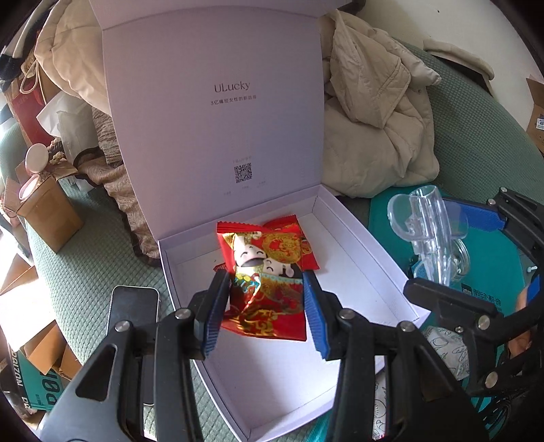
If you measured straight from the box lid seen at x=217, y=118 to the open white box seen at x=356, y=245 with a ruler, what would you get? Approximately 21.6 cm.
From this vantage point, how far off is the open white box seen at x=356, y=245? Approximately 24.6 cm.
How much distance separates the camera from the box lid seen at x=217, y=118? Approximately 17.2 cm.
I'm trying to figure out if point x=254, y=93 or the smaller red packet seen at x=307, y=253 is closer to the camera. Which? Point x=254, y=93.
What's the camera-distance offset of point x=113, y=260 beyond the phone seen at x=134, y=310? Approximately 4.2 cm.
